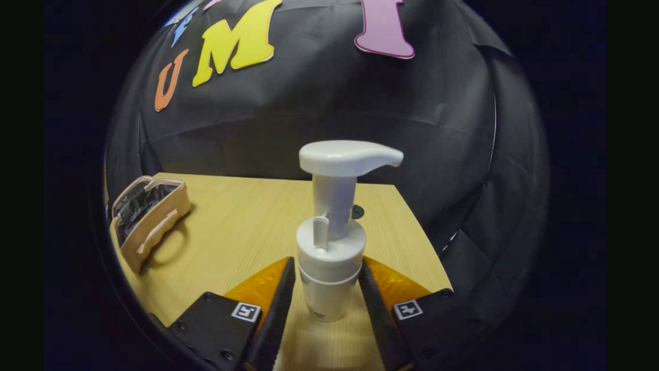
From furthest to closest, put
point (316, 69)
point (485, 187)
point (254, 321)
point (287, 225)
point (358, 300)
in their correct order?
point (485, 187) > point (316, 69) > point (287, 225) > point (358, 300) > point (254, 321)

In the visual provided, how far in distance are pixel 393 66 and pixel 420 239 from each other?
19.47 inches

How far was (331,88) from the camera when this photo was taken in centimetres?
45.2

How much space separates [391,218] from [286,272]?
0.994 ft

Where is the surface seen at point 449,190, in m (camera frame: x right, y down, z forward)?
(0.432, 0.012, 0.593)

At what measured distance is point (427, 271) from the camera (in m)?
0.237

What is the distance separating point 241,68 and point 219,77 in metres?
0.101

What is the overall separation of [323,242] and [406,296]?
0.058 meters

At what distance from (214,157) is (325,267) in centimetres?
67.5

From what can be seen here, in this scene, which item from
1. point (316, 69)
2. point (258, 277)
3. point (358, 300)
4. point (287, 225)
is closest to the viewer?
point (258, 277)

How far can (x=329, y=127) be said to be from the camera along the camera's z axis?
512mm

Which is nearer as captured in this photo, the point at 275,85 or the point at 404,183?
the point at 275,85

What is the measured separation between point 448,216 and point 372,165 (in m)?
0.745

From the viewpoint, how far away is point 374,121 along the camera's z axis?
49.6cm

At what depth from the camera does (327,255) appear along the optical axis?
0.099 meters

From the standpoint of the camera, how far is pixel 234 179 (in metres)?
0.555

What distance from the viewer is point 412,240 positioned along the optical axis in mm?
309

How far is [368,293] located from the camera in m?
0.099

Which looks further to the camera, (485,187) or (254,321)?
(485,187)

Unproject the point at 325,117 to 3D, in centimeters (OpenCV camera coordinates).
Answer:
(-0.8, -21.3, 49.7)

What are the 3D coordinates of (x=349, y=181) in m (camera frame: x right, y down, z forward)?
(0.009, -0.002, 0.090)

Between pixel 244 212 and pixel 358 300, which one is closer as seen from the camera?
pixel 358 300

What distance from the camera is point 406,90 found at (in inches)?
17.63
